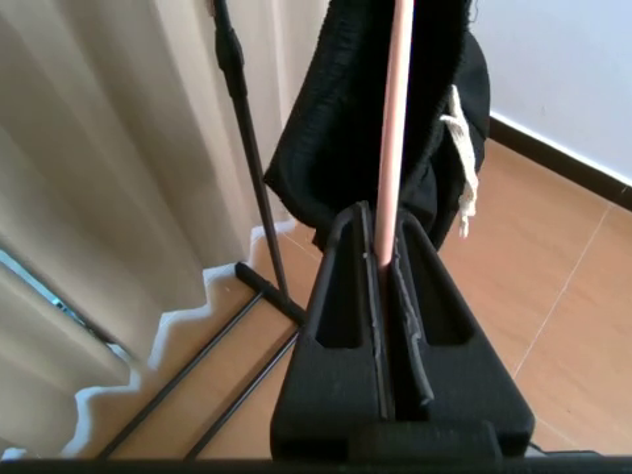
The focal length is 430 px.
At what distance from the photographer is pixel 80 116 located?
0.67 m

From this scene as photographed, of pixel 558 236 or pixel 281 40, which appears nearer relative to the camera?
pixel 281 40

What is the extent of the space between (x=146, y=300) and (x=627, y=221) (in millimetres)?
1493

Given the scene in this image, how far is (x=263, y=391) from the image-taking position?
3.595 feet

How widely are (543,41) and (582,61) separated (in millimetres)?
130

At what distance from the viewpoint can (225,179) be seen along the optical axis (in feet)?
3.49

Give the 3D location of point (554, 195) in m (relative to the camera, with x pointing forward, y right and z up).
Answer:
(1.446, 0.836, 0.145)

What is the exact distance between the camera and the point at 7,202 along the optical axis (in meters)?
0.66

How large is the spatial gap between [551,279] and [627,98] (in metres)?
0.58

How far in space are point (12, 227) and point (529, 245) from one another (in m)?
1.32

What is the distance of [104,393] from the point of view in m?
1.12

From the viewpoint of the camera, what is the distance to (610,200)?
140.3cm

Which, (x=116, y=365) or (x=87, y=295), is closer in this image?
(x=87, y=295)

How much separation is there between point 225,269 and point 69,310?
48.1 centimetres

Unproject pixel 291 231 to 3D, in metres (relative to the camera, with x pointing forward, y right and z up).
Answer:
(1.383, -0.075, 0.019)

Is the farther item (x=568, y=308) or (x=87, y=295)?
(x=568, y=308)

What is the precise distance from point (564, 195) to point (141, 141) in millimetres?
1340

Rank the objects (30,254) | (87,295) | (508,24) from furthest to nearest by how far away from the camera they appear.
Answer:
(508,24) → (87,295) → (30,254)

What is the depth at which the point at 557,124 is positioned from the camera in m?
1.40

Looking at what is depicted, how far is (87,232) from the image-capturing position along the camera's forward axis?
33.43 inches

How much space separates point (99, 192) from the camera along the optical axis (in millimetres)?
793

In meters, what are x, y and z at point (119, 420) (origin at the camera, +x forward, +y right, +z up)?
(1.082, -0.481, -0.452)

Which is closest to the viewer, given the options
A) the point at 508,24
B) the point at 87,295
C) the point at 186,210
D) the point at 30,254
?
the point at 30,254
